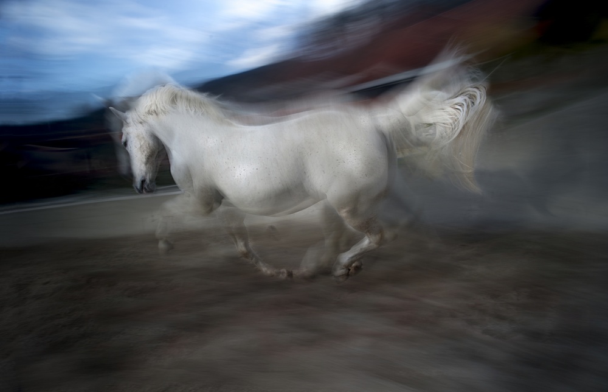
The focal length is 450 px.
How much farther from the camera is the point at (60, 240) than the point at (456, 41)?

About 0.78 metres further away.

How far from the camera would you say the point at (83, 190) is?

That's 4.04 metres.

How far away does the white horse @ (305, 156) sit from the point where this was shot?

I'd estimate 3.04 metres.

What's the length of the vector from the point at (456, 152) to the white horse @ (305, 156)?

It comes to 1.06 metres.

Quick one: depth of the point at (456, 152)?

I'd say 3.14 metres.

